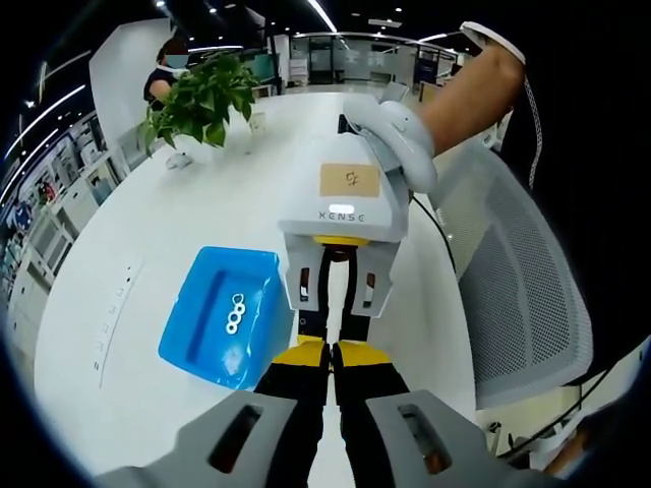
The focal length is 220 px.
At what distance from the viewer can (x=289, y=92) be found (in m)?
4.568

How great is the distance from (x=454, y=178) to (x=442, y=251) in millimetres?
165

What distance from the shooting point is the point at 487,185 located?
0.299 meters

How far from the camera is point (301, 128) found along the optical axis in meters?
0.728

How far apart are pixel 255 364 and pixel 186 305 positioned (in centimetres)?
12.0

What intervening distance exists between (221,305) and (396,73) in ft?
22.707

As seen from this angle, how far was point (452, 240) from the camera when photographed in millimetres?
368

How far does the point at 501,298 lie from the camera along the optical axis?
229mm

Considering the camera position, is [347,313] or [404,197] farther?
[347,313]

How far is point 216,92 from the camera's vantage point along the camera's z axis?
1.230 feet

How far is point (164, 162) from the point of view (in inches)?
25.55

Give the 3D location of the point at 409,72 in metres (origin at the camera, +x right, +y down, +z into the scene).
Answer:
(2.272, -4.974, 4.404)

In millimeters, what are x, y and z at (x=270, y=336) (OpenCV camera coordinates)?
(-75, 112, 241)

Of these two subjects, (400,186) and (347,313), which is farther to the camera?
(347,313)

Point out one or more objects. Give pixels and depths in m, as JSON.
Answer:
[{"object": "blue container", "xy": [204, 347], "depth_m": 0.221}]

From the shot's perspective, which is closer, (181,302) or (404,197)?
(404,197)

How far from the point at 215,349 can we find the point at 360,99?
0.960 ft

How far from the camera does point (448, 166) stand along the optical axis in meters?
0.380
